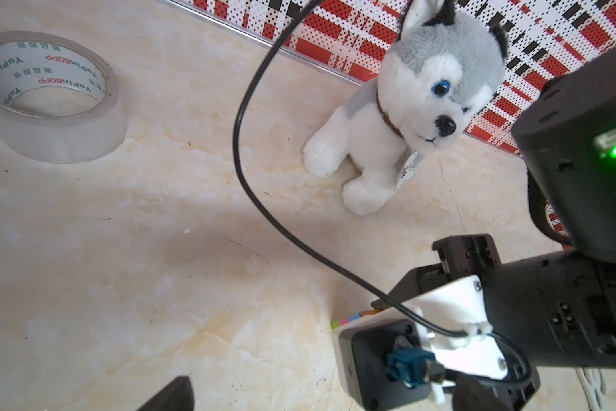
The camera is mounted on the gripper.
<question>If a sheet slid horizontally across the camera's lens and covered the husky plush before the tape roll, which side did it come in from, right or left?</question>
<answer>right</answer>
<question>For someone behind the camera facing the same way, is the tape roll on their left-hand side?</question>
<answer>yes</answer>
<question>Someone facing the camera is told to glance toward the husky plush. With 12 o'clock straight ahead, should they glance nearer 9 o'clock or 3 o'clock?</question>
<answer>9 o'clock</answer>
